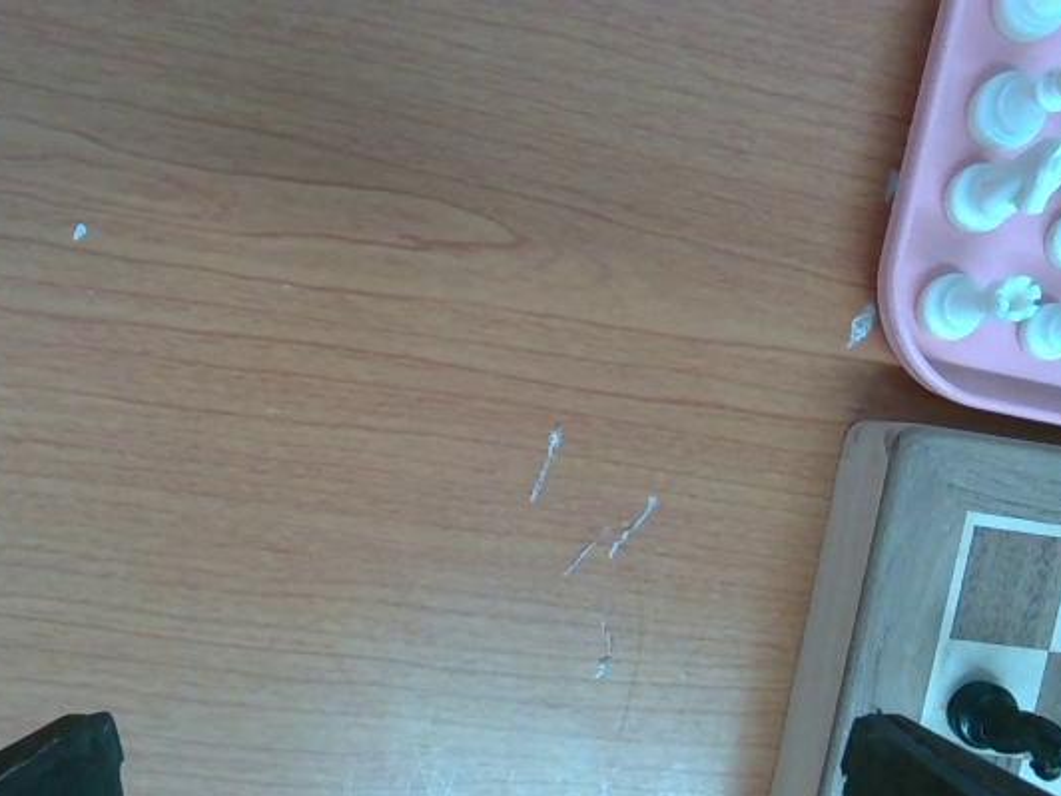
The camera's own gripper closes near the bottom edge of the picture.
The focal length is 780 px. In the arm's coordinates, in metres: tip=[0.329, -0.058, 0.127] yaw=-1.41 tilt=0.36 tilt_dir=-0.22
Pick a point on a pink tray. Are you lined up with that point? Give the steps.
Pink tray: at (984, 370)
Where the gripper would land: (423, 569)
Error right in the picture ~ 0.158 m
Error up in the picture ~ 0.053 m
Picture right, in the arm's axes = (cos(yaw), sin(yaw)) = (cos(-1.41), sin(-1.41)) = (0.160, -0.987)
Picture up, in the arm's axes = (-sin(yaw), cos(yaw)) = (0.987, 0.160)
Move = error right * picture right + error up * picture up = 0.158 * (0.160, -0.987) + 0.053 * (0.987, 0.160) = (0.078, -0.147) m
Goal = tip + move = (0.329, -0.058) + (0.078, -0.147) = (0.407, -0.205) m
Length of the move = sqrt(0.078**2 + (-0.147)**2) = 0.166 m
Lined up (within 0.02 m)? 0.166 >= 0.02, so no
